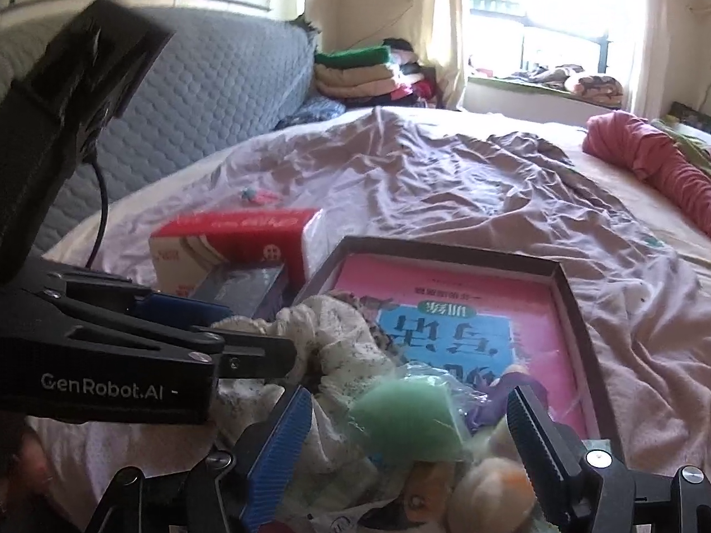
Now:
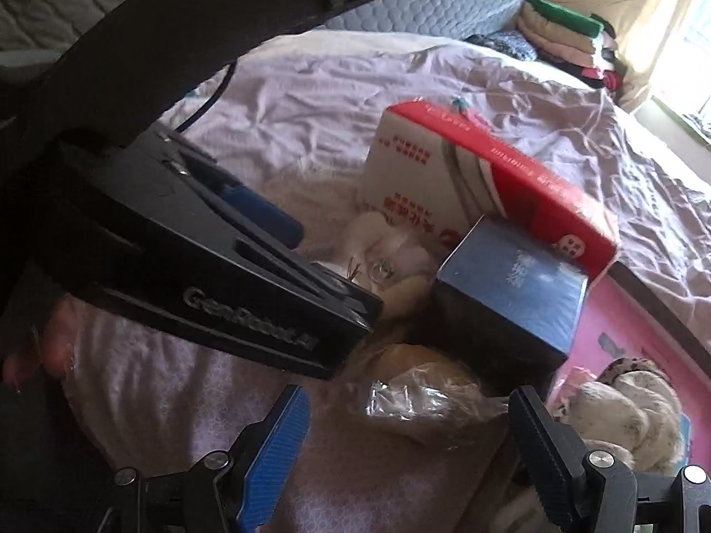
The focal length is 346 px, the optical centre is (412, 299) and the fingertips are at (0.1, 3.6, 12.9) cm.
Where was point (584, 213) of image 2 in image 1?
[276, 225]
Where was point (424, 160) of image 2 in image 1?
[177, 256]
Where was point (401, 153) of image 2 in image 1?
[166, 260]
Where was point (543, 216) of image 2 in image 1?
[248, 247]
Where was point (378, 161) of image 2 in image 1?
[160, 272]
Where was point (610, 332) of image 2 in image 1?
[373, 293]
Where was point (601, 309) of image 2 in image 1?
[362, 281]
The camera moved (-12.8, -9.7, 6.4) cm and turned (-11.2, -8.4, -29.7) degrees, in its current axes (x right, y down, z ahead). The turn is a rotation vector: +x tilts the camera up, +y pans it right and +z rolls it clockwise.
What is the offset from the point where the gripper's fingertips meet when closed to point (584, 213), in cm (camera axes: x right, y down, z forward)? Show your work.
Match in image 1: (276, 225)
Lens distortion: too large to triangulate
Depth ≈ 19.6 cm
Right of the camera ≈ 10.9 cm
Down from the camera ≈ -5.5 cm
Offset = (right, down, depth) - fingertips = (10.9, -5.5, 19.6) - (0.1, 3.6, 12.9) = (10.8, -9.1, 6.7) cm
Between the fingers? no
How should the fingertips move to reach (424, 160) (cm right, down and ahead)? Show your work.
Match in image 1: (177, 256)
Lens distortion: too large to triangulate
Depth ≈ 20.8 cm
Right of the camera ≈ 0.8 cm
Down from the camera ≈ -8.9 cm
Offset = (right, down, depth) - fingertips = (0.8, -8.9, 20.8) - (0.1, 3.6, 12.9) = (0.7, -12.5, 7.9) cm
Between the fingers? no
